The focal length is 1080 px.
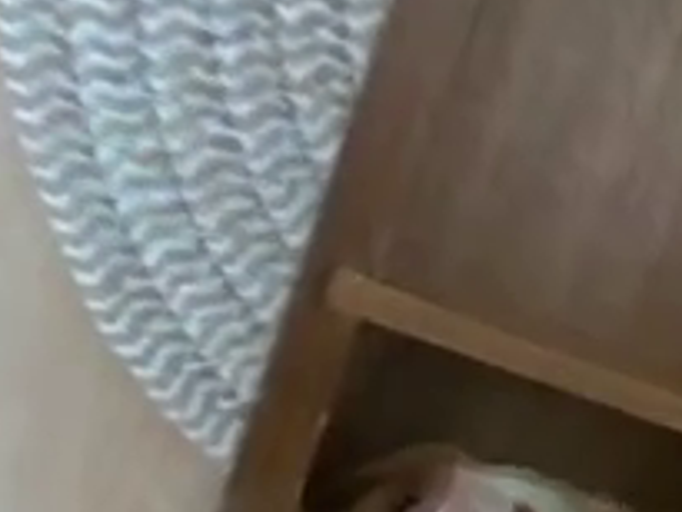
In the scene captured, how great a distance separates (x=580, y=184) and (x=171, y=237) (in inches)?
2.50

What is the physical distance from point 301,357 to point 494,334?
0.02 meters

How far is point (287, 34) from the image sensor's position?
0.547 feet

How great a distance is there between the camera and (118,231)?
0.559 ft

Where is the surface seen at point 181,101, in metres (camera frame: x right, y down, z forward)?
(-0.023, -0.022, 0.168)

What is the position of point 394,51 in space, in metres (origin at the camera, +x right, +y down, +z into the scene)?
(0.006, -0.021, 0.115)

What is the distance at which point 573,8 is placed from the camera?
0.539 ft

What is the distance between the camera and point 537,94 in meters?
0.17

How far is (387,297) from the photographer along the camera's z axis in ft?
0.38

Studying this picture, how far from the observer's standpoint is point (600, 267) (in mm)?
167

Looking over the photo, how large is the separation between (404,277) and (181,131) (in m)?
0.04

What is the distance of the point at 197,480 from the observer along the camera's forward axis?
17.5 centimetres

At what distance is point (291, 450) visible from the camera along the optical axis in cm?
11.9

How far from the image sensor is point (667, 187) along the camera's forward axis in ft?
0.54

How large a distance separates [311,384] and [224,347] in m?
0.06

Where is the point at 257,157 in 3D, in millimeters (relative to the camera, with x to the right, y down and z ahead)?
(-12, -14, 168)
